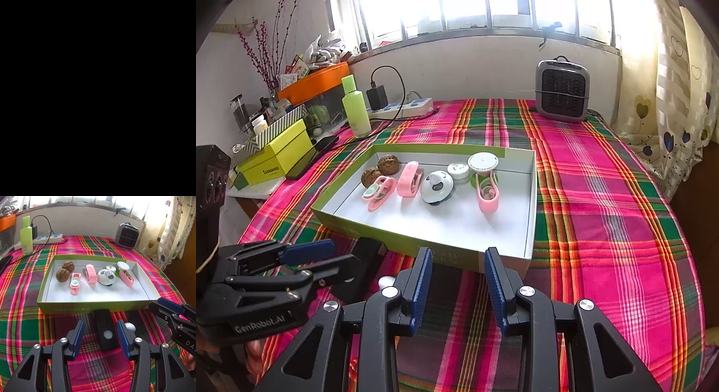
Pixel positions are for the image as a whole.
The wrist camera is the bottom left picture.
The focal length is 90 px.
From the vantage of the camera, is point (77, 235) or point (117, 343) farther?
point (77, 235)

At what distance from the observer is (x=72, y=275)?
18.3cm

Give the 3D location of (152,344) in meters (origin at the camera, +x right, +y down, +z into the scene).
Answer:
(0.053, 0.049, 0.069)

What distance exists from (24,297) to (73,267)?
0.131 metres

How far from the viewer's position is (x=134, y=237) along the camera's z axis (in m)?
0.386

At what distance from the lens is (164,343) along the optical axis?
6.1 cm

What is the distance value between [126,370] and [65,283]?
0.204 metres

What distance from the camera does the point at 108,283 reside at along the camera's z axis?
8.08 inches

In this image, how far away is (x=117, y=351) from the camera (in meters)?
0.124

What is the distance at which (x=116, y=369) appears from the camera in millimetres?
104

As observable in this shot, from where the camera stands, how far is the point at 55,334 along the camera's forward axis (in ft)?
0.408

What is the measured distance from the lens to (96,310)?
14.4 centimetres

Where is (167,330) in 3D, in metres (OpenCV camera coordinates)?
(0.167, 0.085, 0.163)

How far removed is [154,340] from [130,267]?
0.221 meters

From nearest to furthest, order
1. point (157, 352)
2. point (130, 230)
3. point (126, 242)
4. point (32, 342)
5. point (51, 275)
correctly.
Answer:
1. point (157, 352)
2. point (32, 342)
3. point (51, 275)
4. point (130, 230)
5. point (126, 242)

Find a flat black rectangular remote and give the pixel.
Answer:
(106, 330)

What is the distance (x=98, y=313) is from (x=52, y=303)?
0.069 m

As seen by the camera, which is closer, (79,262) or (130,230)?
(79,262)
